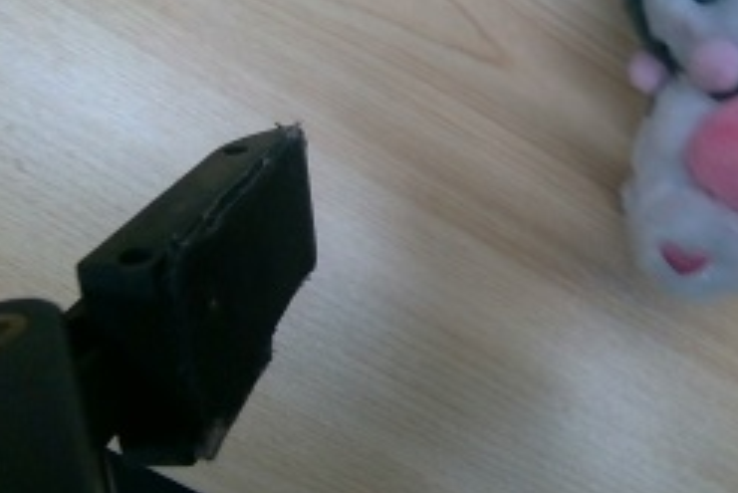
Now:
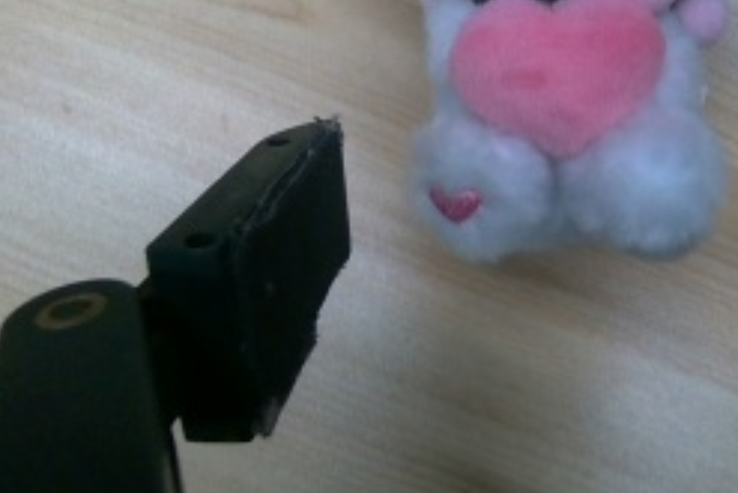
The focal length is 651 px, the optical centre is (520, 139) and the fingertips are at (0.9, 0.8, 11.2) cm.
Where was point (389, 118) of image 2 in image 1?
[564, 160]
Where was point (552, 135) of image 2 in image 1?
out of view
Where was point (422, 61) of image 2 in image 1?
[618, 124]
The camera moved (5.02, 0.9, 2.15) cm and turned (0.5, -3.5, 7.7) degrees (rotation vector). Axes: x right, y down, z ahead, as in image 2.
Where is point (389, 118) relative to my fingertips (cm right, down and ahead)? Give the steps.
Match in image 1: (564, 160)
Lens distortion: small
Corrected for the turn = (564, 160) rotated by (-0.5, 3.5, -7.7) degrees = (607, 157)
Disparity in x = 607 - 389 = 218 px
Pixels from centre = 607 - 520 = 87 px
Depth = (focal length × move right - pixels from centre × move ahead) / disparity = (651 × 5.02 - 87 × 2.15) / 218 = (3268.02 - 187.05) / 218 = 3080.97 / 218 = 14.1 cm
Right of the camera = (x - centre x) × depth / focal length = (389 - 520) × 14.1 / 651 = -2.8 cm
Down from the camera = (y - centre y) × depth / focal length = (118 - 139) × 14.1 / 651 = -0.5 cm
From the fingertips = (right, down, depth) - fingertips = (-2.8, -0.5, 14.1) - (0.9, 0.8, 11.2) = (-3.7, -1.3, 2.9) cm
Is that point where the fingertips would close? no
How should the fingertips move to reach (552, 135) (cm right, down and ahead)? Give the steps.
Match in image 1: out of view, so can't triangulate
Estimated depth ≈ 9.3 cm
Right of the camera = (x - centre x) × depth / focal length = (552 - 520) × 9.3 / 651 = 0.5 cm
Down from the camera = (y - centre y) × depth / focal length = (135 - 139) × 9.3 / 651 = -0.1 cm
From the fingertips = (right, down, depth) - fingertips = (0.5, -0.1, 9.3) - (0.9, 0.8, 11.2) = (-0.4, -0.9, -1.9) cm
Is that point where the fingertips would close? maybe
